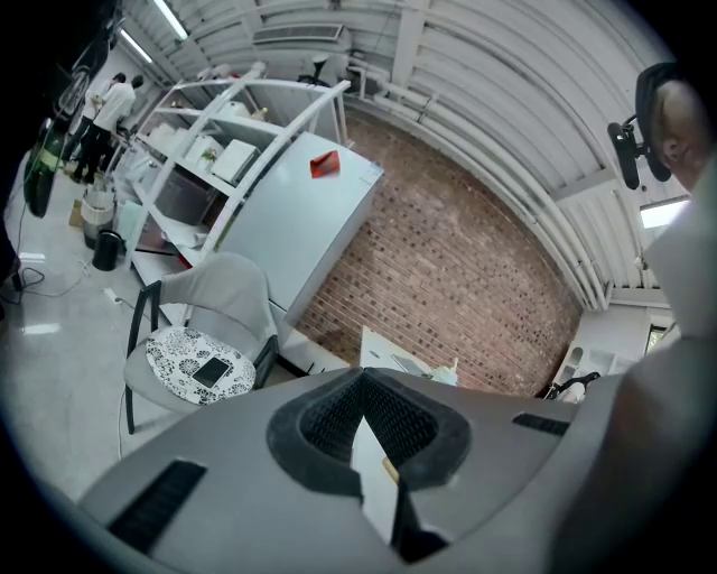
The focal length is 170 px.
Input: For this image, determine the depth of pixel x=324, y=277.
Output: 1.23 metres
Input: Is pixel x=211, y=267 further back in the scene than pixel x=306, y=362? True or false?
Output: false
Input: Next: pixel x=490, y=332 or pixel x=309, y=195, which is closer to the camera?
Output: pixel x=309, y=195
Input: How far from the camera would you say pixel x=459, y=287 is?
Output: 1.43 metres
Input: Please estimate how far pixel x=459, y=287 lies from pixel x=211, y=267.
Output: 1.76 metres
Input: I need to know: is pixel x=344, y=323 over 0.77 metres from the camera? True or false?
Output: true
